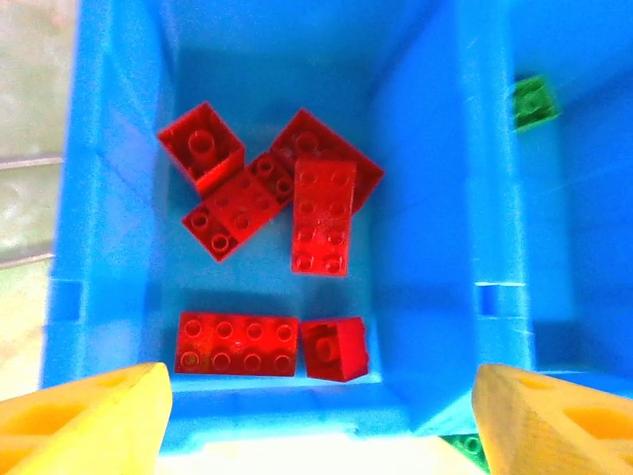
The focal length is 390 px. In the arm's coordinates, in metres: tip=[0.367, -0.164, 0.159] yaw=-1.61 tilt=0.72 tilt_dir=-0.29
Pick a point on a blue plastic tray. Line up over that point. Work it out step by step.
Blue plastic tray: at (493, 256)
Spot straight below the gripper: (274, 331)
Gap right in the image ≈ 0.073 m
Gap up in the image ≈ 0.032 m
Image right, in the arm's axes = (cos(yaw), sin(yaw)) = (cos(-1.61), sin(-1.61)) = (-0.039, -0.999)
Image up, in the arm's axes = (-sin(yaw), cos(yaw)) = (0.999, -0.039)
Move = gap right · image right + gap up · image up = 0.073 · (-0.039, -0.999) + 0.032 · (0.999, -0.039) = (0.029, -0.074) m
Goal = tip + move = (0.367, -0.164) + (0.029, -0.074) = (0.396, -0.238) m
Distance to move = √(0.029² + (-0.074)²) = 0.079 m
Lined up before moving (within 0.02 m)? 0.079 ≥ 0.02, so no
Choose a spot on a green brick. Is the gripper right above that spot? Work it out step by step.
Green brick: at (535, 104)
Spot straight below the gripper: (274, 331)
Gap right in the image ≈ 0.175 m
Gap up in the image ≈ 0.152 m
Image right, in the arm's axes = (cos(yaw), sin(yaw)) = (cos(-1.61), sin(-1.61)) = (-0.039, -0.999)
Image up, in the arm's axes = (-sin(yaw), cos(yaw)) = (0.999, -0.039)
Move = gap right · image right + gap up · image up = 0.175 · (-0.039, -0.999) + 0.152 · (0.999, -0.039) = (0.145, -0.181) m
Goal = tip + move = (0.367, -0.164) + (0.145, -0.181) = (0.512, -0.345) m
Distance to move = √(0.145² + (-0.181)²) = 0.232 m
Lined up (within 0.02 m)? 0.232 ≥ 0.02, so no
